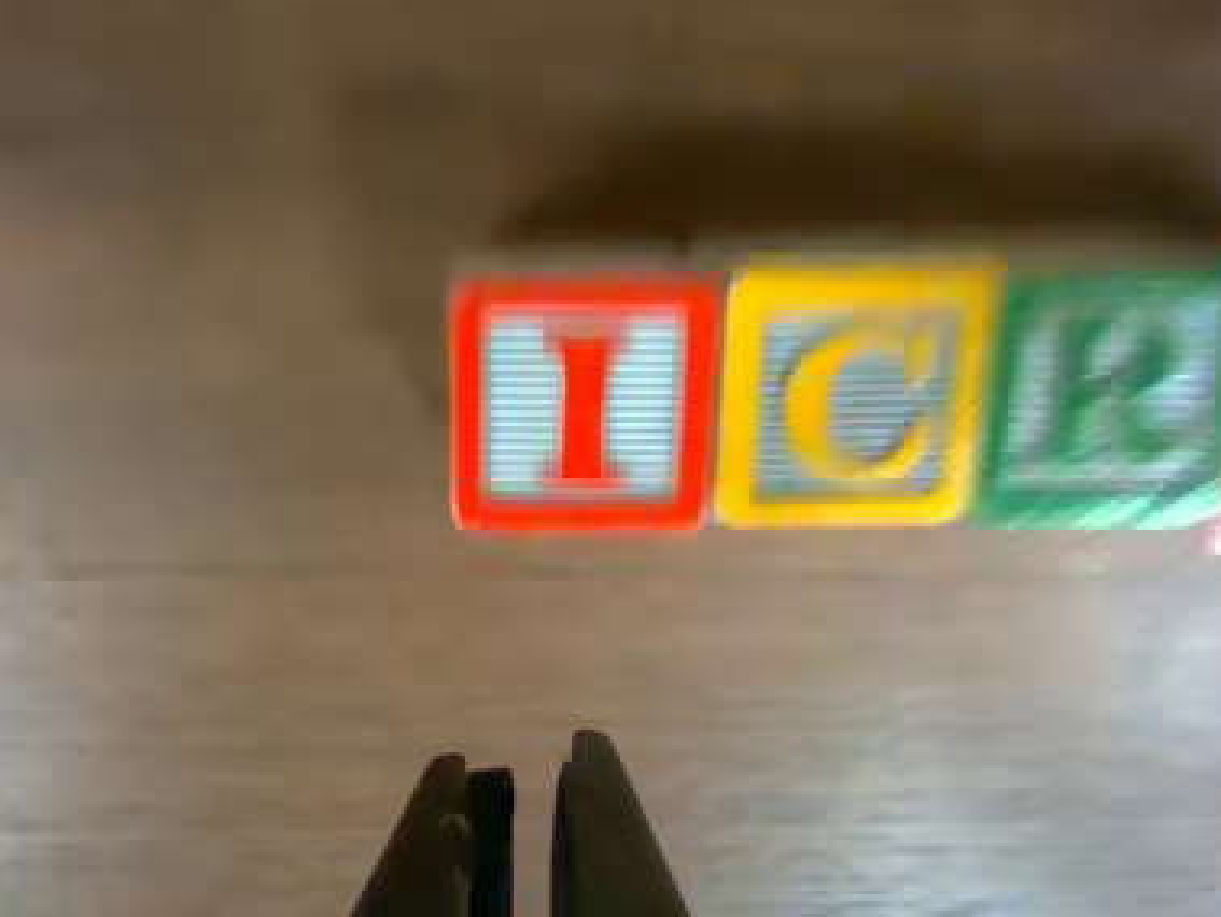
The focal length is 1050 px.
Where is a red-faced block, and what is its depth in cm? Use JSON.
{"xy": [589, 353], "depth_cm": 11.0}
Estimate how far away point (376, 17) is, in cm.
12.8
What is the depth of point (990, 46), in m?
0.13
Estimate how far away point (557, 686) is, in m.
0.16
